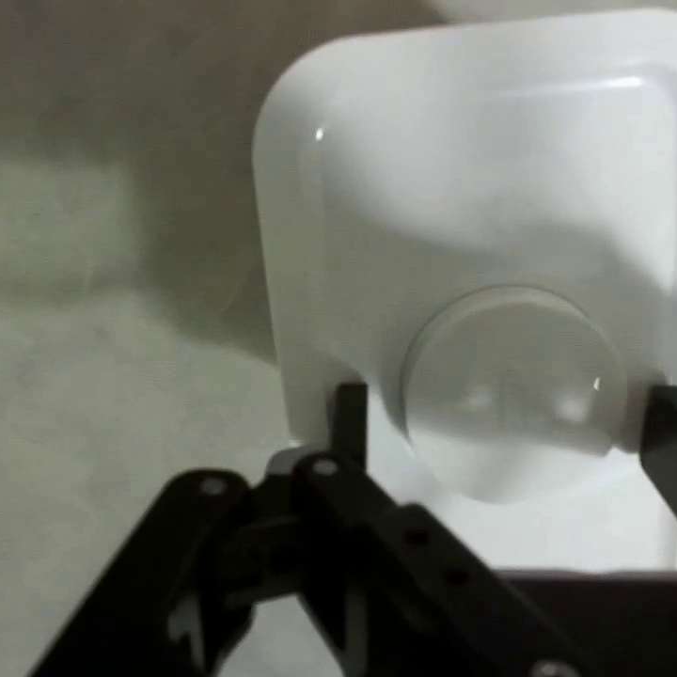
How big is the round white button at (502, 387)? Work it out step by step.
Real size: about 5.6 cm
Edge pixels: (435, 316), (585, 475)
Apparent size = sqrt((585 - 435)^2 + (475 - 316)^2) = 219 px
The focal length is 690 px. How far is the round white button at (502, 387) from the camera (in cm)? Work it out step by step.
Distance from the camera = focal length * real size / apparent size = 690 * 5.6 / 219 = 17.6 cm
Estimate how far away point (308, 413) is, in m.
0.176
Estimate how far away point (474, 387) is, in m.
0.168
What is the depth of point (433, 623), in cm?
8.0
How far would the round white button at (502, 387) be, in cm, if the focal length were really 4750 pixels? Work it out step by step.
Distance from the camera = focal length * real size / apparent size = 4750 * 5.6 / 219 = 121.5 cm
